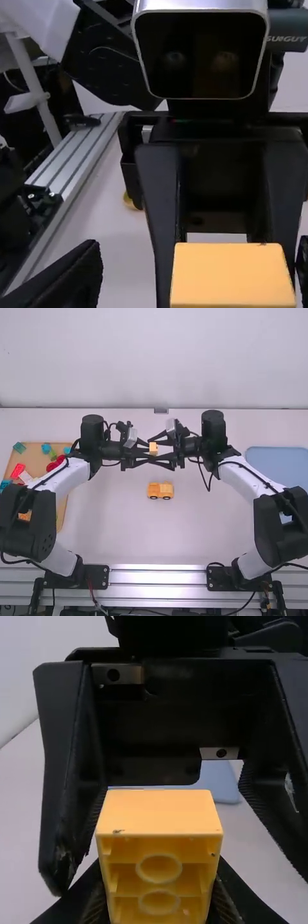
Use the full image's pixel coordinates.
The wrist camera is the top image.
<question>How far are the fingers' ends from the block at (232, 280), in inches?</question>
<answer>Roughly 0.9 in.</answer>
